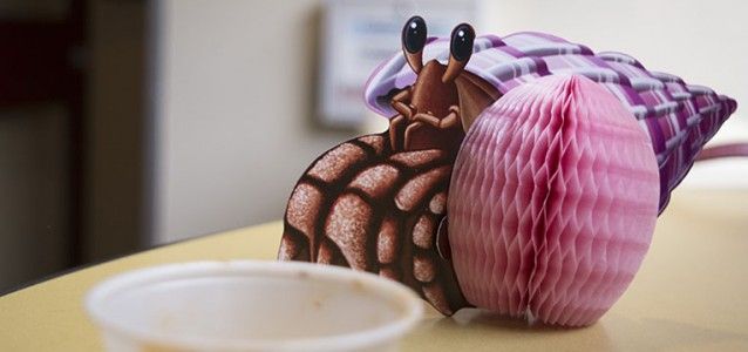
Is the pink pleated paper small enough across to fit a 5 centimetres opening?
(a) Yes
(b) No
Answer:
b
Estimate the actual length of the paper crab decoration.
(a) 114.0 centimetres
(b) 23.8 centimetres
(c) 52.1 centimetres
Answer:
b
